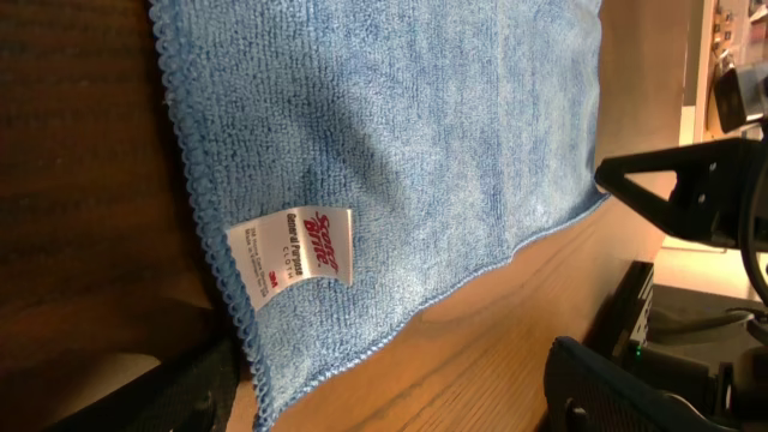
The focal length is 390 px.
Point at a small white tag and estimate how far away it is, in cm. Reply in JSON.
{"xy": [292, 245], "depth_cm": 10.3}
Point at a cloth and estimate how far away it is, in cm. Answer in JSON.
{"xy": [401, 109], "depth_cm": 13.3}
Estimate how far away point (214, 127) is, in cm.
8.5
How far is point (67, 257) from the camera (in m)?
0.072
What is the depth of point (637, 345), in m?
0.361
